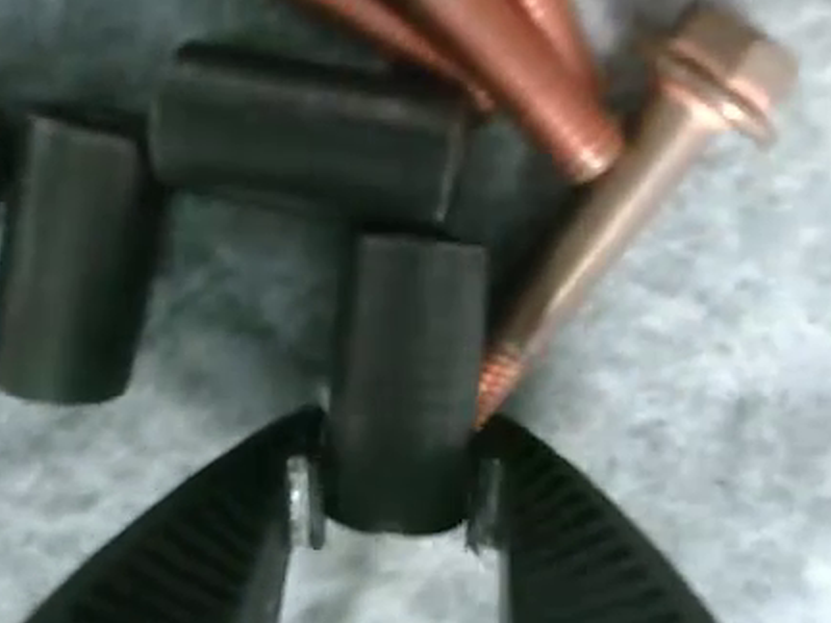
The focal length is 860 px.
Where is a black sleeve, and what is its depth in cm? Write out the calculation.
Position in the image: (404, 358)
Edge pixels: (385, 531), (423, 238)
Size in pixels = sqrt((423 - 385)^2 + (531 - 238)^2) = 295 px
True size: about 3.4 cm
Depth = focal length * true size / size in pixels = 860 * 3.4 / 295 = 9.9 cm
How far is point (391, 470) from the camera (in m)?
0.10
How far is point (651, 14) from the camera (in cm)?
10.7
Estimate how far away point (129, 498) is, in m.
0.12
